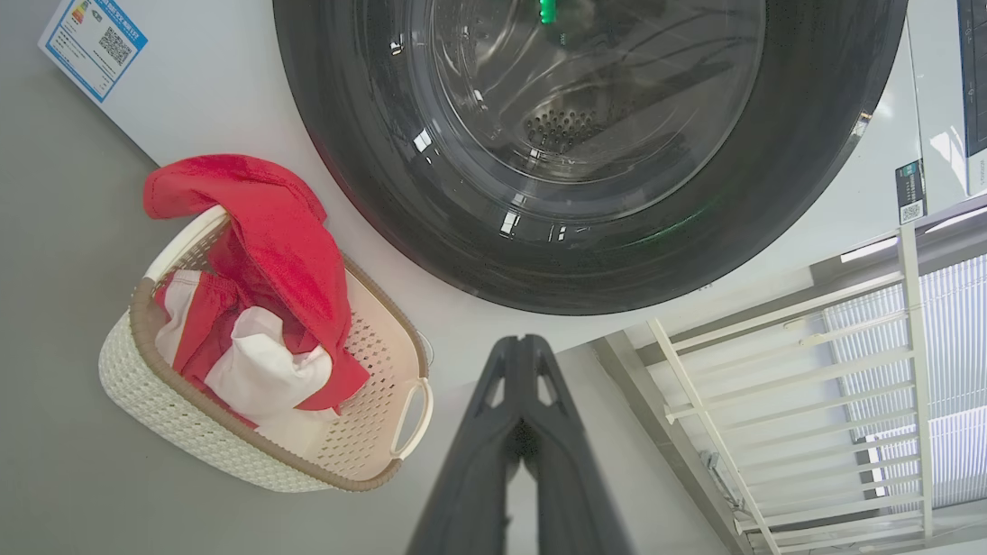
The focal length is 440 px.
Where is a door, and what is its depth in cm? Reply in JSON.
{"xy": [845, 142], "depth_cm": 34.7}
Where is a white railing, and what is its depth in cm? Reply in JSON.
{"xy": [919, 397], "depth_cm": 166.2}
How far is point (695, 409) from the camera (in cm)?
194.7
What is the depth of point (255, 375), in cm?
41.0
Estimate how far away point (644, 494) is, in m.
1.57
